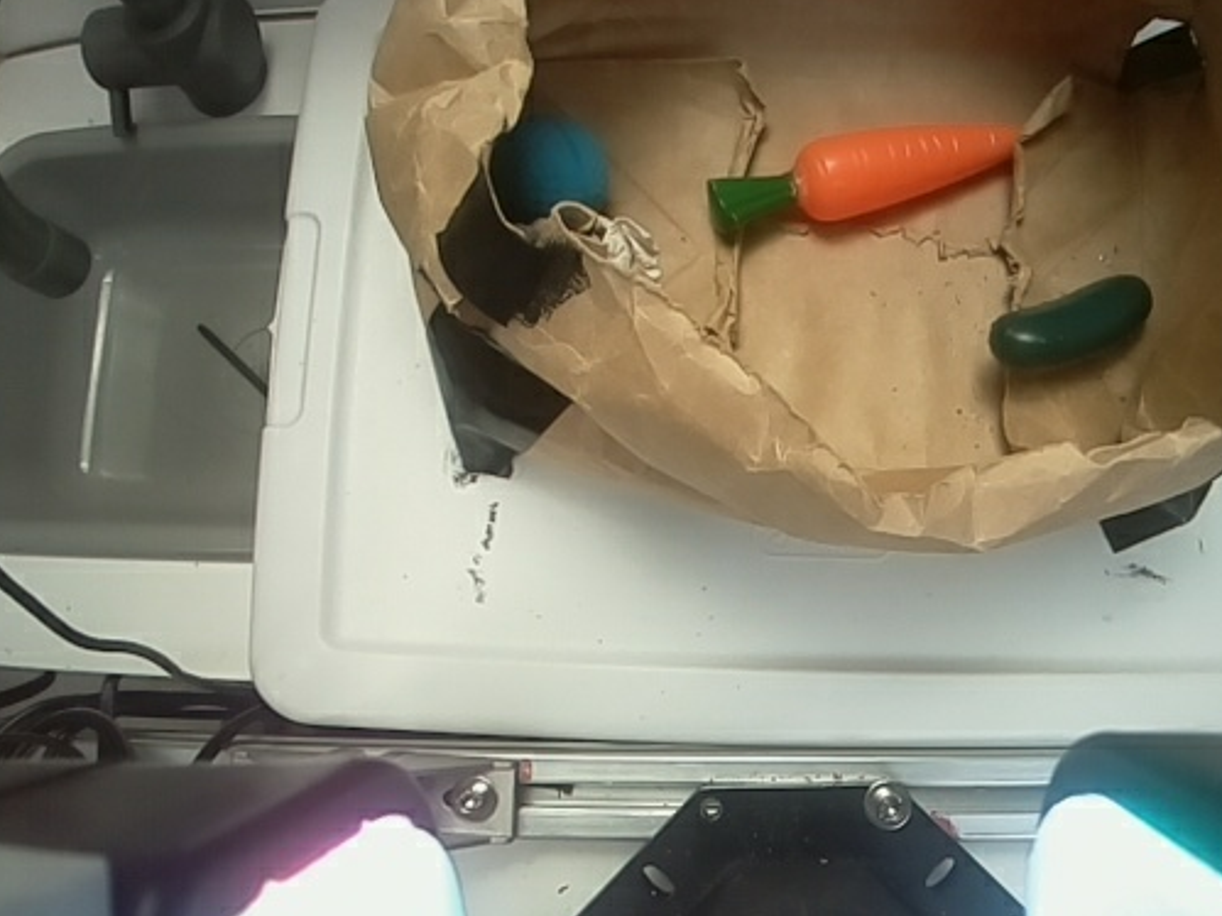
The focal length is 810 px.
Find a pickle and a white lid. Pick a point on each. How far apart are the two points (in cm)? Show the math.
Pickle: at (1073, 324), depth ≈ 25.8 cm
White lid: at (775, 613), depth ≈ 27.6 cm
Gap in the image plane ≈ 13.5 cm
Depth gap = 27.6 − 25.8 = 1.8 cm
Straight-line distance = √(gap in the image plane² + depth gap²) = √(13.5² + 1.8²) = 13.6 cm
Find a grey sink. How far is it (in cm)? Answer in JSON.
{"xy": [113, 395], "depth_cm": 34.7}
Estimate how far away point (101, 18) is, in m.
0.276
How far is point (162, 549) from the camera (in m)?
0.290
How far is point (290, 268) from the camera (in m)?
0.289
